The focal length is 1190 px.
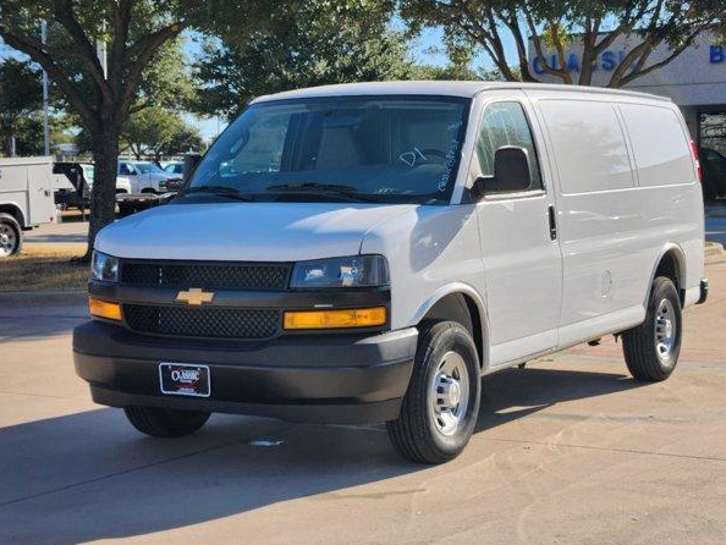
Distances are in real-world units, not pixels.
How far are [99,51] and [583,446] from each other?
65.6 ft

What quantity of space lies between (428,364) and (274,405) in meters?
0.85

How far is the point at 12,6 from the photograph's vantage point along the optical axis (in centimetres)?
1785

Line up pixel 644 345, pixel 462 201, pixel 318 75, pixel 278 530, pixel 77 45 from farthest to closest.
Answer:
pixel 318 75, pixel 77 45, pixel 644 345, pixel 462 201, pixel 278 530

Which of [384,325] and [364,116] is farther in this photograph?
[364,116]

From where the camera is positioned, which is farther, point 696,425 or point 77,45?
point 77,45

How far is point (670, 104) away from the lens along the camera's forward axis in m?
9.73

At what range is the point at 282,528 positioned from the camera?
18.1 ft

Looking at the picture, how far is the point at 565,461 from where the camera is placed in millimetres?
6676

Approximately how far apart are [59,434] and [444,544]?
333 cm

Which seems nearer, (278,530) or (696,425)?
(278,530)

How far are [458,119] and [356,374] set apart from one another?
187cm

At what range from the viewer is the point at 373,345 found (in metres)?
5.96

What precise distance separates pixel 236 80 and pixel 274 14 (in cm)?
2683

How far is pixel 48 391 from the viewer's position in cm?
911

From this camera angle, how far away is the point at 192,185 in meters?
7.43

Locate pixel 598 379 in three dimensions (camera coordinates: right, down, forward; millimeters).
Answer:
(1851, 841, 9356)

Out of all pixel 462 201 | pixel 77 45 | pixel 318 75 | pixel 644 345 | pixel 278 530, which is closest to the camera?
pixel 278 530

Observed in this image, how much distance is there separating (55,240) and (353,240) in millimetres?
23404

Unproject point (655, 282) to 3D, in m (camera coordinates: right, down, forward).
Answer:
(2.22, 0.08, 9.00)

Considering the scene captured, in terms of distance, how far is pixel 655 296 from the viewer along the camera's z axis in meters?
8.95

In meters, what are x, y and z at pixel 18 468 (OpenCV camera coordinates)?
(-1.96, 1.11, 6.77)

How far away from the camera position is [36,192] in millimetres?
21983
